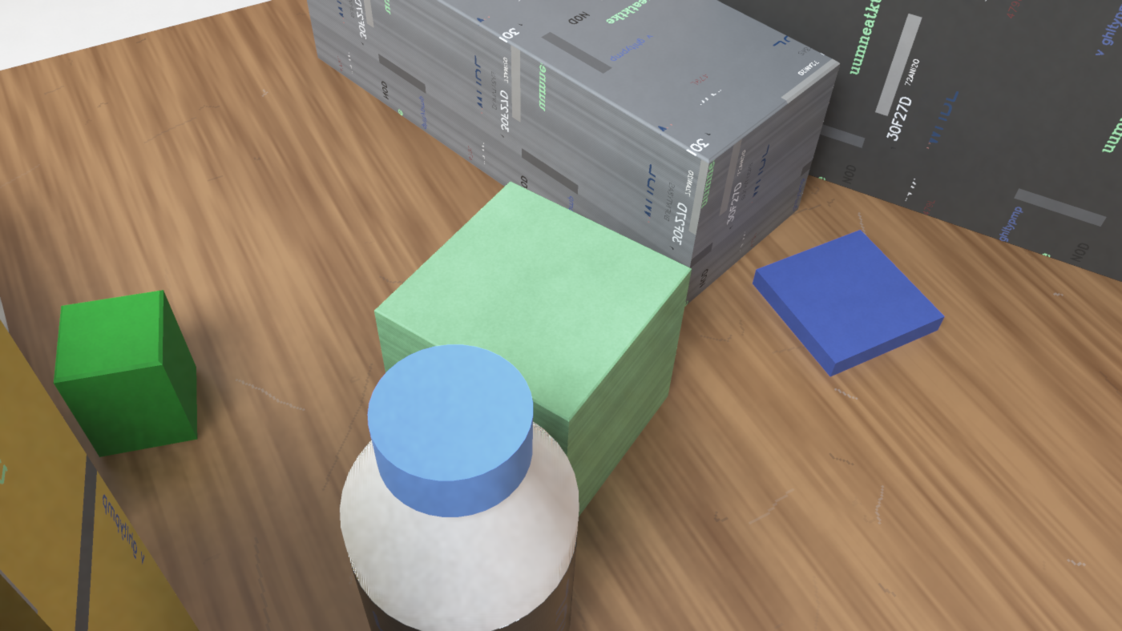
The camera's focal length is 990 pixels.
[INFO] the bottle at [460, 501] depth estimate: 18 cm
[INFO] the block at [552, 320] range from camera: 26 cm
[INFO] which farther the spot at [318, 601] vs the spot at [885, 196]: The spot at [885, 196]
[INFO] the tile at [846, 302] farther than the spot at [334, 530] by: 5 cm
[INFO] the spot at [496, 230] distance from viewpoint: 28 cm
